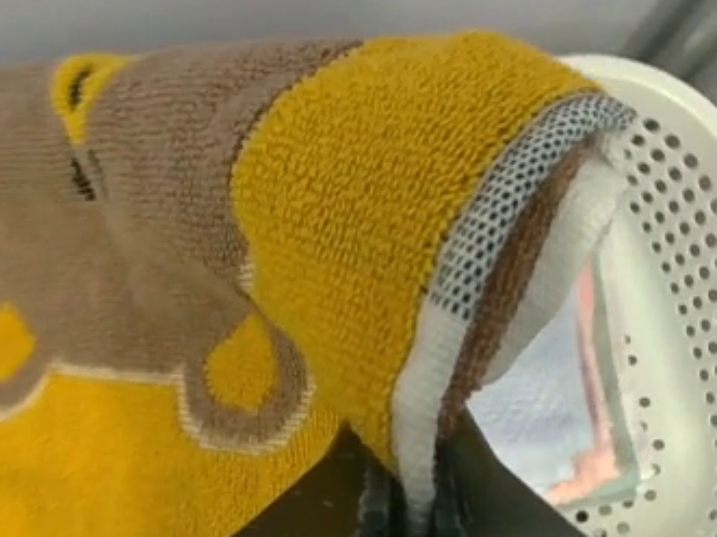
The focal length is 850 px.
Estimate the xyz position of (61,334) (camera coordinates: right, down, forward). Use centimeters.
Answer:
(-7.1, 1.6, 20.9)

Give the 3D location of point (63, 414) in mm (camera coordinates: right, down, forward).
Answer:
(-70, 35, 208)

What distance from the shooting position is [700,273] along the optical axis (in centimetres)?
38.4

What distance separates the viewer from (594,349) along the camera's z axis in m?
0.313

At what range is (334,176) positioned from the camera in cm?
10.8

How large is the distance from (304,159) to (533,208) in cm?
3.2

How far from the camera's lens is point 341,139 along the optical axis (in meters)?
0.110

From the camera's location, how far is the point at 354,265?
4.14 inches

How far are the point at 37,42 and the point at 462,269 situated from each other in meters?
0.276

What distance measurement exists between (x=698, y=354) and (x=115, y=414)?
0.293 metres

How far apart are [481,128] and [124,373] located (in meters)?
0.124

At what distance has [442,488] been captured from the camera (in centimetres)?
9.6

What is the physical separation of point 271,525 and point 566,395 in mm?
236

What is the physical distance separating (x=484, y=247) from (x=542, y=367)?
0.719 feet

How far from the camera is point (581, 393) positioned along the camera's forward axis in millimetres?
307

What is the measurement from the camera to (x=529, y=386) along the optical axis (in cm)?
30.4

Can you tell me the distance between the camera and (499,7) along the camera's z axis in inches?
13.94

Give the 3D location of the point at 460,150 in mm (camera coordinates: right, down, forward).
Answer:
(12, -14, 99)
